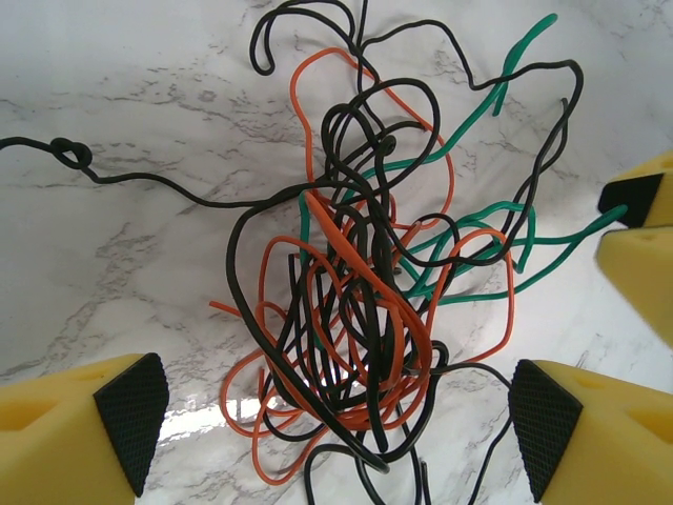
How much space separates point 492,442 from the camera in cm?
21.6

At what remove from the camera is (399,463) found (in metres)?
0.185

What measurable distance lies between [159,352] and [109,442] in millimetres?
62

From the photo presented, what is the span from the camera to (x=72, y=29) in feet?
0.392

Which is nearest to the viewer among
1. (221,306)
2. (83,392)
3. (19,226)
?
(83,392)

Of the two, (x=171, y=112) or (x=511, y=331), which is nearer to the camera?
(x=171, y=112)

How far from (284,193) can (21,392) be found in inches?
3.90

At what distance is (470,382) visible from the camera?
0.206 meters

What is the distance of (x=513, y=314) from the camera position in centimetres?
20.7

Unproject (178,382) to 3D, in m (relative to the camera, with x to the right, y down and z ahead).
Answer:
(-0.053, 0.044, 0.137)

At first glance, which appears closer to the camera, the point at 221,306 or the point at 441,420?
the point at 221,306

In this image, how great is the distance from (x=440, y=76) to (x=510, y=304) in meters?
0.115

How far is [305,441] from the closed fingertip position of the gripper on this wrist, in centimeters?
8.2

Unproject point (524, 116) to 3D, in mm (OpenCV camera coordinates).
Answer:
(102, -73, 219)

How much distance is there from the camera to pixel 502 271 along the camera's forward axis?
0.215 metres

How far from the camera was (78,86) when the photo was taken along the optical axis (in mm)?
121

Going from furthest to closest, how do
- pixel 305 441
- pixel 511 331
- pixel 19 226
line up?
1. pixel 511 331
2. pixel 305 441
3. pixel 19 226

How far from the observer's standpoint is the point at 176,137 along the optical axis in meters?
0.135

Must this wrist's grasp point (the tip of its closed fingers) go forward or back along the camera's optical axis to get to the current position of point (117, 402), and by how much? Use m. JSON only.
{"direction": "back", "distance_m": 0.019}

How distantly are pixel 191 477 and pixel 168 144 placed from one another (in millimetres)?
113

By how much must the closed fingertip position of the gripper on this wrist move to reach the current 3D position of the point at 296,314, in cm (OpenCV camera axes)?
(-1.4, -0.9, 4.4)

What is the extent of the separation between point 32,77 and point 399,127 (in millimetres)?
129

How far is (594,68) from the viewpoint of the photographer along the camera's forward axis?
24.9 cm

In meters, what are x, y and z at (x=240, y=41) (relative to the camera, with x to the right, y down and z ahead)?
(-0.033, -0.074, 0.144)

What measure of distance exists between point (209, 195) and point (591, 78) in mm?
243

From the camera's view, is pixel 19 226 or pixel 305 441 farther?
pixel 305 441

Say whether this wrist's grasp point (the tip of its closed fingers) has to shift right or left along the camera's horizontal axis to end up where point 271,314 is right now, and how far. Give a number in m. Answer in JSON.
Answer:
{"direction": "left", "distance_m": 0.024}
